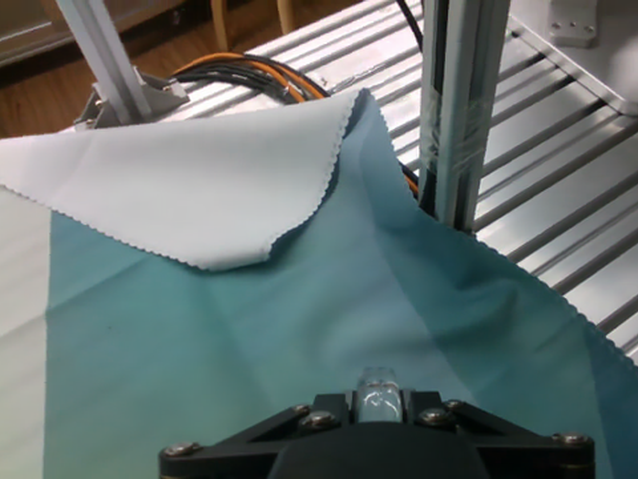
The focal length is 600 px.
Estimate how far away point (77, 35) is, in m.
0.473
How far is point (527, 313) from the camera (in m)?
0.412
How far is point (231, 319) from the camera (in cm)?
43.3
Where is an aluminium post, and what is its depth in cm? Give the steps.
Position in the image: (461, 108)
Opposite edges: (421, 114), (491, 116)
Span in pixels = √((491 - 421)² + (116 - 114)²) = 70 px
True span ≈ 4.0 cm
Distance from the camera = focal length · true span / span in pixels = 600 · 4.0 / 70 = 34.3 cm
